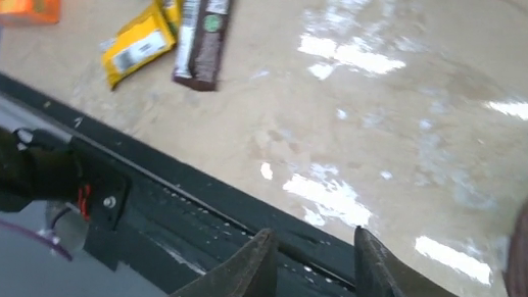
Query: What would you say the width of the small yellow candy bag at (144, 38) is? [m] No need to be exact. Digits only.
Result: 0.05
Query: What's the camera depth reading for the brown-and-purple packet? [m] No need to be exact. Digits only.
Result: 0.42
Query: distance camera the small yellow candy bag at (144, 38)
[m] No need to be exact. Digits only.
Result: 0.44
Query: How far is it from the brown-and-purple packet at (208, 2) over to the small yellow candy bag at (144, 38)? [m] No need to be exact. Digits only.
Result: 0.09
